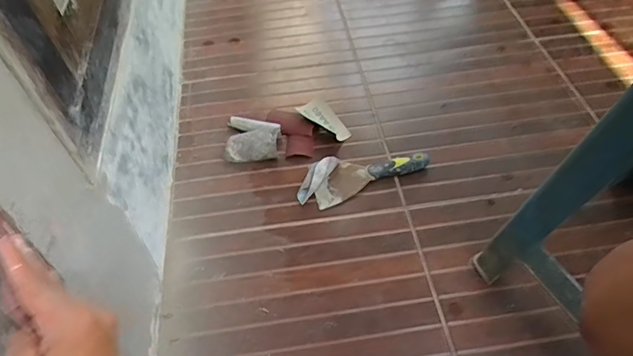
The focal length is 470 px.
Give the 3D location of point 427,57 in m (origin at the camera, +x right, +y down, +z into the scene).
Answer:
(0.233, -0.253, 0.977)

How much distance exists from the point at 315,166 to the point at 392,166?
0.430ft

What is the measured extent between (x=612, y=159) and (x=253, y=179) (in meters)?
0.541

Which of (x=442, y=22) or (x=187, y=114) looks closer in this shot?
(x=187, y=114)

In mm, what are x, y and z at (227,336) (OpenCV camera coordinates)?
(-120, 214, 628)

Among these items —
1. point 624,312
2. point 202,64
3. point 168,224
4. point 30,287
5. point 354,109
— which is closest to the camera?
point 624,312

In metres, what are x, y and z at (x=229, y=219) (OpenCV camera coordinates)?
(-0.142, 0.068, 0.761)

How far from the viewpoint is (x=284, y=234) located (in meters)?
0.742

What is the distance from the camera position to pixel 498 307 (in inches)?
25.79

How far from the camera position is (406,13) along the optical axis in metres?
1.039

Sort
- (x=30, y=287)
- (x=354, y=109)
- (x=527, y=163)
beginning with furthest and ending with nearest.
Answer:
(x=354, y=109)
(x=527, y=163)
(x=30, y=287)

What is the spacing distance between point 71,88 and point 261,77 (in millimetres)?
565

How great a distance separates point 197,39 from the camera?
3.605ft

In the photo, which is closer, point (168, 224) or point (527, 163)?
point (168, 224)

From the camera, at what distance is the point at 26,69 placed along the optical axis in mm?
406

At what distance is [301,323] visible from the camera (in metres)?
0.638

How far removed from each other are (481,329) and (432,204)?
214 millimetres

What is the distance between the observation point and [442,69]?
3.375 ft

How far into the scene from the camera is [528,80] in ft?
3.171

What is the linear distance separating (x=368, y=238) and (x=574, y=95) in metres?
0.525

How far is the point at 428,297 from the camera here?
66.7cm

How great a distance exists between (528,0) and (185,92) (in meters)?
0.886
